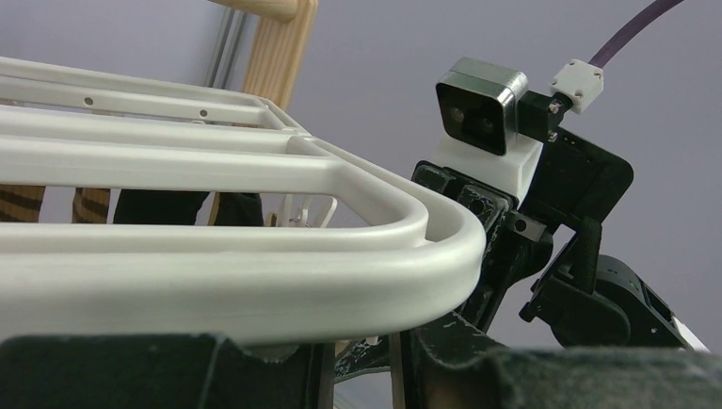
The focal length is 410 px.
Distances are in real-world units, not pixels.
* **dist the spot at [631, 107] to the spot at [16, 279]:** 61.4 cm
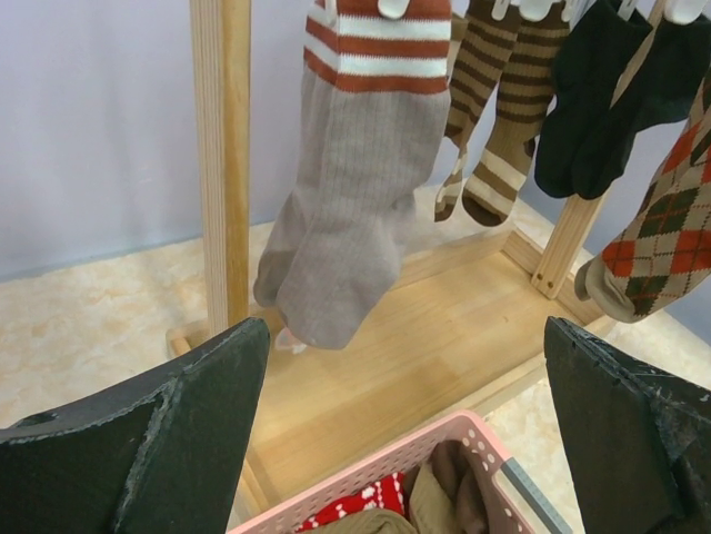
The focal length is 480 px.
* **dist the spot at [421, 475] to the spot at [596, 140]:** 44.4 cm
